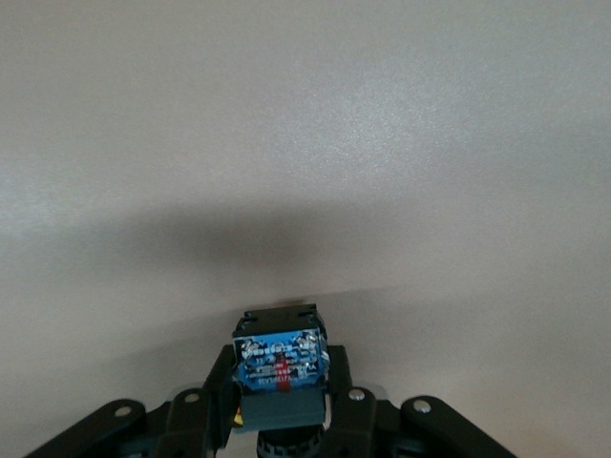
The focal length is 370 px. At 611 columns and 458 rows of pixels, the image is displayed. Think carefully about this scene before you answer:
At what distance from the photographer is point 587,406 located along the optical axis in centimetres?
17.5

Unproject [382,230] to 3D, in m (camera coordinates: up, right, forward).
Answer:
(0.000, 0.033, 0.163)

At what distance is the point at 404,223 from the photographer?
163 mm

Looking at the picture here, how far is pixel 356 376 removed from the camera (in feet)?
0.560

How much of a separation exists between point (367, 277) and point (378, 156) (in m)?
0.053

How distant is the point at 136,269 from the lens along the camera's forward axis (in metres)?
0.163

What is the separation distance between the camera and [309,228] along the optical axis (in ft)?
0.532

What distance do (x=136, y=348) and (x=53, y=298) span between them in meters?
0.043

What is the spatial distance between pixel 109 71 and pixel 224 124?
0.052 metres

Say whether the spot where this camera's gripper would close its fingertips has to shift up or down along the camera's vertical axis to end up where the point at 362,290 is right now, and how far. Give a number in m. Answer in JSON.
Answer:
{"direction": "up", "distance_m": 0.033}

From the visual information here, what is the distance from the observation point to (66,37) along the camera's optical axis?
0.150m

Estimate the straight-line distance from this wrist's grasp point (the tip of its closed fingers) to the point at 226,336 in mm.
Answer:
29

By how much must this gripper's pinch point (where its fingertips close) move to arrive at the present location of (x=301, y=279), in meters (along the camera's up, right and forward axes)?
(0.038, 0.008, 0.001)

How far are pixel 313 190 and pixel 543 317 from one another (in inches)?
4.78

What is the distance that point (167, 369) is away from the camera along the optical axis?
0.553 feet

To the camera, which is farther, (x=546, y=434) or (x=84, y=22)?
(x=546, y=434)

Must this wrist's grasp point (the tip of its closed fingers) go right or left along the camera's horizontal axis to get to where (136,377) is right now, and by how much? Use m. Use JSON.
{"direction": "left", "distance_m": 0.068}

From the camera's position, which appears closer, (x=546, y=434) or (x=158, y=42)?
(x=158, y=42)

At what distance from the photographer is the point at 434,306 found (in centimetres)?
16.8

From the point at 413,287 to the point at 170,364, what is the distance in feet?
0.381

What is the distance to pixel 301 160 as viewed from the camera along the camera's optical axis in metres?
0.158

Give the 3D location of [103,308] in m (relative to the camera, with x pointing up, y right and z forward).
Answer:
(-0.035, -0.092, 0.164)

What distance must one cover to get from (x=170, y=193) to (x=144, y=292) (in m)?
0.046

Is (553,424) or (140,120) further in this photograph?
(553,424)

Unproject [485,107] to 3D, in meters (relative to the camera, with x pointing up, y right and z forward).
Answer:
(0.053, 0.076, 0.157)
